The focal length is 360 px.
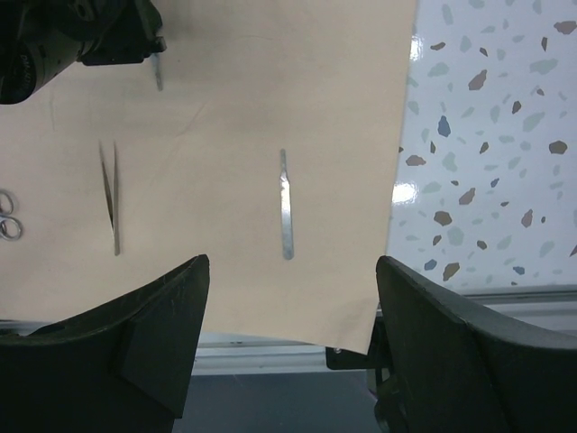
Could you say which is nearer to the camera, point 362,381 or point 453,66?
point 453,66

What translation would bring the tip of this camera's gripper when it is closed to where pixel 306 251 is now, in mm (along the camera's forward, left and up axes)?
(259, -13, -15)

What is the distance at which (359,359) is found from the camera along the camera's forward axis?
443 mm

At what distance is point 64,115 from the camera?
36.8cm

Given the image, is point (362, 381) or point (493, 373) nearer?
point (493, 373)

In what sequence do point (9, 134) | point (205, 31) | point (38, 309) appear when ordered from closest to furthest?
point (205, 31), point (9, 134), point (38, 309)

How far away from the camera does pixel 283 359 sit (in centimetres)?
45.4

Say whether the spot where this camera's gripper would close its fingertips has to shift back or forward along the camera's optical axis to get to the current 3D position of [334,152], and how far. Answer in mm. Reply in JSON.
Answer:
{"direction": "forward", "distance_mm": 224}

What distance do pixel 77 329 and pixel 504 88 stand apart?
408mm

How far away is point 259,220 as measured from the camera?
1.306ft

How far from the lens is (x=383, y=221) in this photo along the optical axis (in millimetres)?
394

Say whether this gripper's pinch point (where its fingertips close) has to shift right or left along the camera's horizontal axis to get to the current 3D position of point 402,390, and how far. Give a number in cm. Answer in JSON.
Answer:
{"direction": "right", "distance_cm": 3.6}

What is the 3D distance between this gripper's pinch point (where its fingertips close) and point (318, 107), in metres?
0.25

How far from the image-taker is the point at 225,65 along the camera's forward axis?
349mm

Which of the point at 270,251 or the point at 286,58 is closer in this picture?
the point at 286,58

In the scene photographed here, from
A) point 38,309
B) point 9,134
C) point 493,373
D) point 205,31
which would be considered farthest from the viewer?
point 38,309

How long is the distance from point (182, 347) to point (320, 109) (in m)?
0.30

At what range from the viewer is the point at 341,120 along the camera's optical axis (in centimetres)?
36.3

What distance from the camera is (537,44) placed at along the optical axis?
1.111ft

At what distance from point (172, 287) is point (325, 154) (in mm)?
291

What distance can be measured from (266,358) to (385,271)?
361 mm

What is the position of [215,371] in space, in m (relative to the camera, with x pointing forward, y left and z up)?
(0.462, 0.106, -0.195)

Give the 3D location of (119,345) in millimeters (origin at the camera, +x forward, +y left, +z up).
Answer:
(74, 37, -26)

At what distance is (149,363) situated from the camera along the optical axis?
89 millimetres

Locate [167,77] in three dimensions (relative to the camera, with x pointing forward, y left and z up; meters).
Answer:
(0.354, 0.129, 0.146)

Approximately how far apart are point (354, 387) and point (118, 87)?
45.1cm
